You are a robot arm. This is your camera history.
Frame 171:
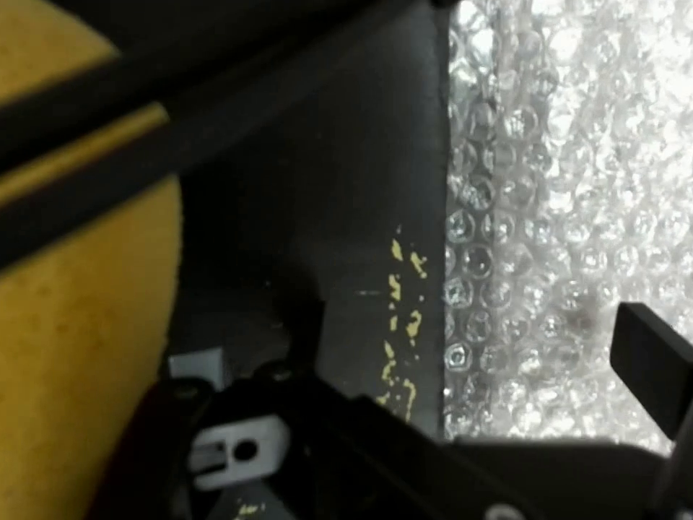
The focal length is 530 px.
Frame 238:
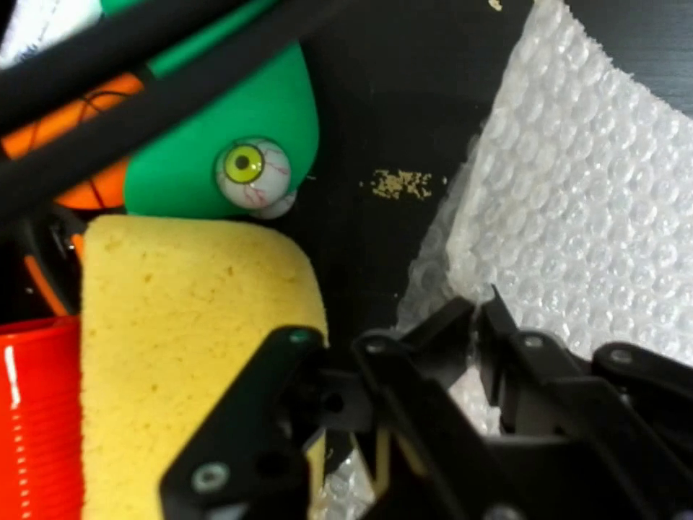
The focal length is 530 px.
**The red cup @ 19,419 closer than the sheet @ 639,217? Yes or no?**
no

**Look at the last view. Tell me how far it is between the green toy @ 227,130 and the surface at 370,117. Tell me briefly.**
About 3.0 inches.

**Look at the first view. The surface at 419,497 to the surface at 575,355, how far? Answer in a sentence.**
It's about 4.8 inches.

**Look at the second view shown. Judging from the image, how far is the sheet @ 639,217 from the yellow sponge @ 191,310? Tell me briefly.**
6.4 inches

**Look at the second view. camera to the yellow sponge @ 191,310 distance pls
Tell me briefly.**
Close to 7.2 inches.

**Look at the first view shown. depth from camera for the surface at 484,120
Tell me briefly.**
Approximately 6.3 inches.

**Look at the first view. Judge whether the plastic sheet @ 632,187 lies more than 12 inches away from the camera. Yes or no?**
no

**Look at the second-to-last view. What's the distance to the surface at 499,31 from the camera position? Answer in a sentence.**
It's about 6.1 inches away.

